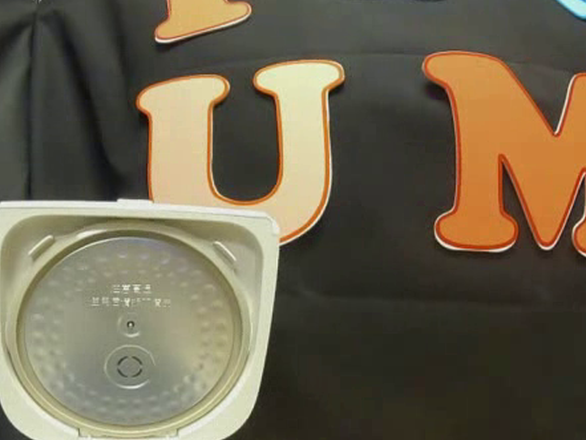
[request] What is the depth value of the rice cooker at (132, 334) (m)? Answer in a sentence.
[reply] Relative to the camera, the rice cooker at (132, 334) sits at a depth of 0.309 m.
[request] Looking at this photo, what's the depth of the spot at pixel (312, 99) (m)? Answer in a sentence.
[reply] From the viewpoint of this photo, the spot at pixel (312, 99) is 0.582 m away.
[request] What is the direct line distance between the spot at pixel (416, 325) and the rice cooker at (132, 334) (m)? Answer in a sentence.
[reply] The straight-line distance between the spot at pixel (416, 325) and the rice cooker at (132, 334) is 0.381 m.
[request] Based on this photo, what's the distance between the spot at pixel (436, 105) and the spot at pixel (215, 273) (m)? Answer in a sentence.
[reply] The distance from the spot at pixel (436, 105) to the spot at pixel (215, 273) is 0.408 m.
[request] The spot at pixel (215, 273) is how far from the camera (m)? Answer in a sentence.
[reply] Looking through the camera, the spot at pixel (215, 273) is about 0.328 m away.
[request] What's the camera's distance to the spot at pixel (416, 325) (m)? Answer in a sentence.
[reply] Along the camera's viewing axis, the spot at pixel (416, 325) is 0.542 m out.
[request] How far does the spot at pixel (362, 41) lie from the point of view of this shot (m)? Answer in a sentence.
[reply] The spot at pixel (362, 41) is at a depth of 0.583 m.
